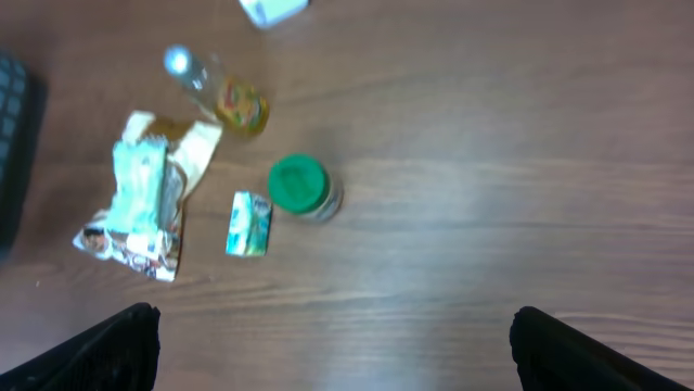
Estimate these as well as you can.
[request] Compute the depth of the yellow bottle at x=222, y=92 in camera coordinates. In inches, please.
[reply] Approximately 15.7 inches
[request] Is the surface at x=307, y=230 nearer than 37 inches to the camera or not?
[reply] Yes
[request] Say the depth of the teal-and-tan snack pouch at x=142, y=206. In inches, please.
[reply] Approximately 18.4 inches
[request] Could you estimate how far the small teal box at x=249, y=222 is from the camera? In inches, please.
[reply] Approximately 16.8 inches
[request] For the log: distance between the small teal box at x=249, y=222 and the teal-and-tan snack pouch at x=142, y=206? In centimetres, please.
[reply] Approximately 16.2 centimetres
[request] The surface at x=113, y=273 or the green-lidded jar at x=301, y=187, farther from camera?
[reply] The surface at x=113, y=273
